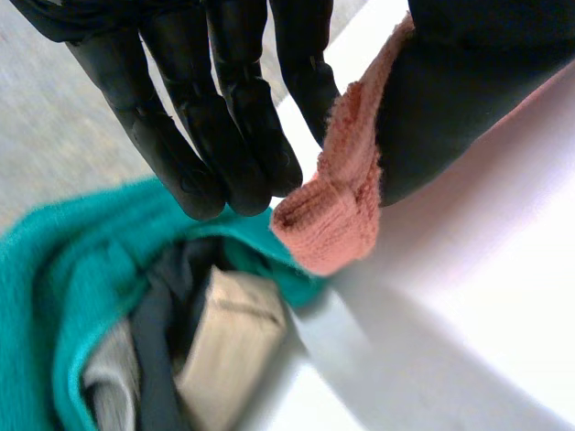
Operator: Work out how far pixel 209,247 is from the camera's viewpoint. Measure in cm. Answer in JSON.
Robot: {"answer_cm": 30.3}
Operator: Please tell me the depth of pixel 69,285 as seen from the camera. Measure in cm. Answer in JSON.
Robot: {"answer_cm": 24.9}
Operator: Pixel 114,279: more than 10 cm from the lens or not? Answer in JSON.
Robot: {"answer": true}
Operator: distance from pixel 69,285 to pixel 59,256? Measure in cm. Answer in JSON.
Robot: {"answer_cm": 2.6}
